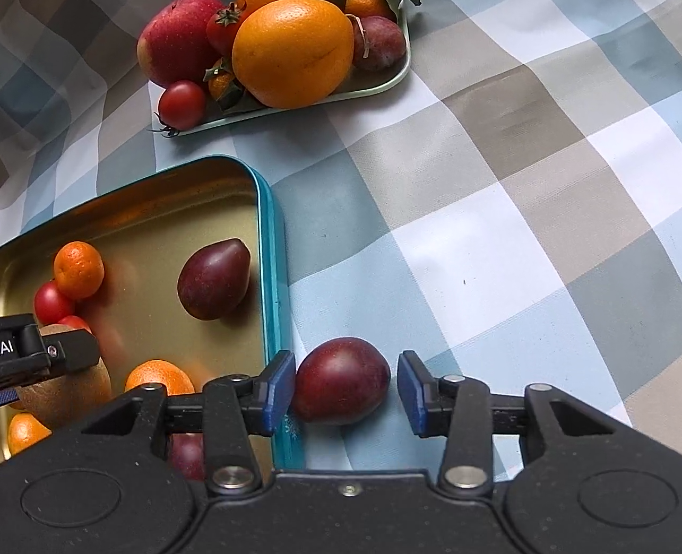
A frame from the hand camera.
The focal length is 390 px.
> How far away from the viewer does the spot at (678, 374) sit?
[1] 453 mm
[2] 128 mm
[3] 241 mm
[2] 128 mm
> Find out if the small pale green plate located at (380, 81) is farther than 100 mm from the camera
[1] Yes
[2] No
[1] Yes
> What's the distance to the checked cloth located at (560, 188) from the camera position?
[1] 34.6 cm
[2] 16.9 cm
[2] 16.9 cm
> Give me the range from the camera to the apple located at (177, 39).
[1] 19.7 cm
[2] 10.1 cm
[1] 19.7 cm
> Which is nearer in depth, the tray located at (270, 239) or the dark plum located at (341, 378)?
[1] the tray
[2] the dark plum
[2] the dark plum
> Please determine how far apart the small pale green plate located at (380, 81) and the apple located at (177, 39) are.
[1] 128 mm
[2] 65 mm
[1] 128 mm
